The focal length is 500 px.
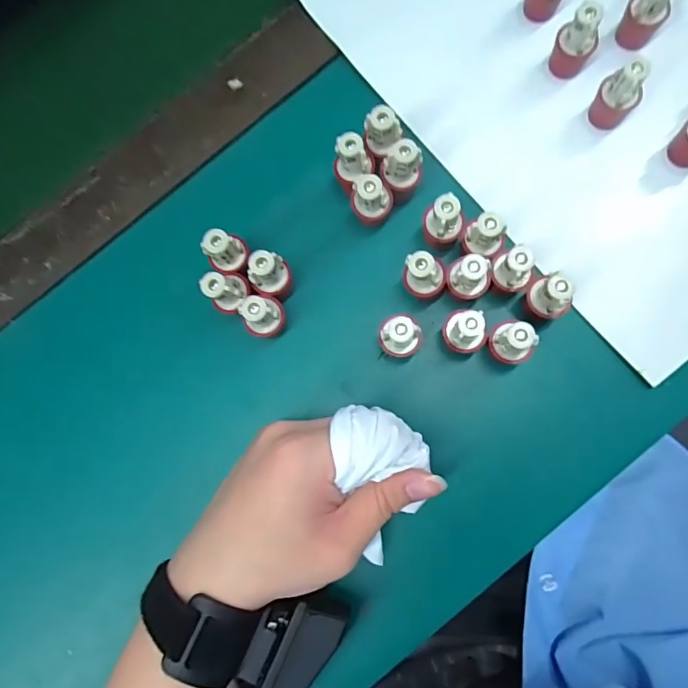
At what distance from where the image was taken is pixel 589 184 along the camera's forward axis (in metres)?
0.302

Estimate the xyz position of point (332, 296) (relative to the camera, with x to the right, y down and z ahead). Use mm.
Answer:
(-7, -29, 306)

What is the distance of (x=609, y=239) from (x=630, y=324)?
0.053 m

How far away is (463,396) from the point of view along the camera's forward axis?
0.967 feet

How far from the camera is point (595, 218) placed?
30.1 cm

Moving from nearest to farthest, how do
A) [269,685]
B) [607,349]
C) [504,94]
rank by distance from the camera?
[269,685] < [607,349] < [504,94]

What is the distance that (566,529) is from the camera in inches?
14.06

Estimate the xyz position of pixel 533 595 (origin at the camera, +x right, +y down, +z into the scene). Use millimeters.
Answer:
(131, 174, 345)

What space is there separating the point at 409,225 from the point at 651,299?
0.146 meters

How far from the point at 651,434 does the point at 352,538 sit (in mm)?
175

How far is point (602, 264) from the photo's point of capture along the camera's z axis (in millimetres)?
297

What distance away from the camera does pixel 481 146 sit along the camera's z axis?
314 millimetres

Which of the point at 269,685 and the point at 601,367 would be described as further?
the point at 601,367

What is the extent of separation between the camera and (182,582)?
0.233 metres

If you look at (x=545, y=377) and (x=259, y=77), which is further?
(x=259, y=77)

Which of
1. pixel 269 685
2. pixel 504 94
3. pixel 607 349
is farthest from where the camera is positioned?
pixel 504 94

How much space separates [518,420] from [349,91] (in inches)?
9.10

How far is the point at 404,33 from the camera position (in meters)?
0.330

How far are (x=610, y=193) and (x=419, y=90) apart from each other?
0.446 feet

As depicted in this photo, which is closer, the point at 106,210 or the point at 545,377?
the point at 545,377

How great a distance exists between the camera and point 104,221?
1.064 ft

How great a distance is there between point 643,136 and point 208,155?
0.886ft

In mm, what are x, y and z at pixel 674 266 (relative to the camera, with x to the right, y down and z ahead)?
(194, -46, 293)
